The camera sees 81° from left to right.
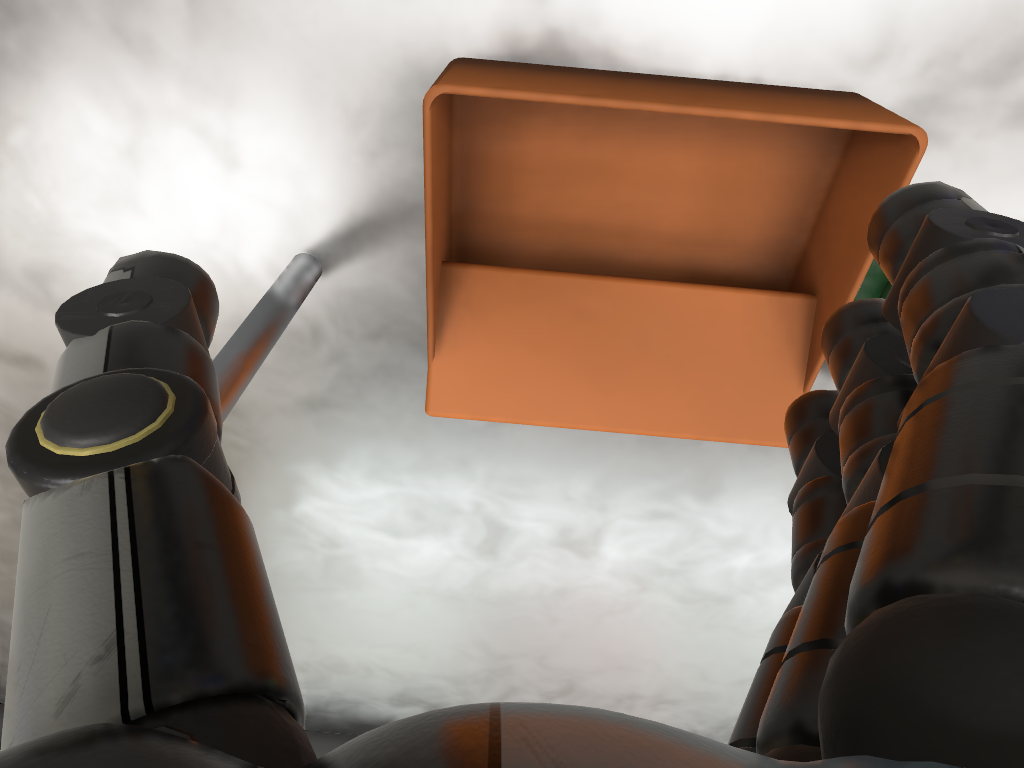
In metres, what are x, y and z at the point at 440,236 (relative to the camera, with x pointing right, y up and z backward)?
(-0.039, 0.080, -0.321)

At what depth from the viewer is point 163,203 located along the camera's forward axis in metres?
0.365

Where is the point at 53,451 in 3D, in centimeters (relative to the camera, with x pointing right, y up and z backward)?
(-6.9, -1.0, -8.9)

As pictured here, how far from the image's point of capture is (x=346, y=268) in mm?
385

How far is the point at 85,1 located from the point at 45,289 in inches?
7.75

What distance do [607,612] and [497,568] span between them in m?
0.130

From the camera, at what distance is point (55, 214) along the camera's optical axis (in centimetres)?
37.3

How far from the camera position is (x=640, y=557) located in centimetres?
55.1

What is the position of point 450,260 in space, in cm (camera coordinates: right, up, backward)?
(-3.8, 7.7, -37.0)

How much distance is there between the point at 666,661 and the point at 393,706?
1.172 ft

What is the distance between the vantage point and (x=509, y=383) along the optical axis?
1.120ft

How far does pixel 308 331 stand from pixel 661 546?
0.356m

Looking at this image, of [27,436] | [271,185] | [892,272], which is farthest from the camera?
[271,185]

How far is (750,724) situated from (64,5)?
1.376ft

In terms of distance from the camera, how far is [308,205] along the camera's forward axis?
0.361 metres

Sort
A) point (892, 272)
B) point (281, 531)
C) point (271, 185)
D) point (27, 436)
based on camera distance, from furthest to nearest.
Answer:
point (281, 531), point (271, 185), point (892, 272), point (27, 436)

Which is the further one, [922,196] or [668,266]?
[668,266]

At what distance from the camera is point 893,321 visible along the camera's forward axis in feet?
0.403

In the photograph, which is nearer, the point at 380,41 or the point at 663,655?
the point at 380,41

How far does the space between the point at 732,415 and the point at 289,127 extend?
300 mm

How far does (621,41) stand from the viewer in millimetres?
299

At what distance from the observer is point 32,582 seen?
0.075m

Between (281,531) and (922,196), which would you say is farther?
(281,531)
